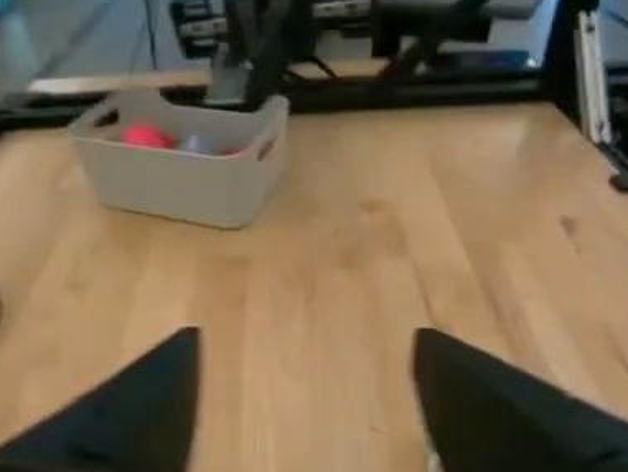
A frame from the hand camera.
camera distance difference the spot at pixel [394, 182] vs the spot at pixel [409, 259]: 100 mm
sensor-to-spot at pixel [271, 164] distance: 532 mm
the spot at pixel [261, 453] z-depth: 325 mm
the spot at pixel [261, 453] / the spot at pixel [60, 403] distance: 147 mm
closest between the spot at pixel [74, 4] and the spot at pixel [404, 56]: The spot at pixel [404, 56]
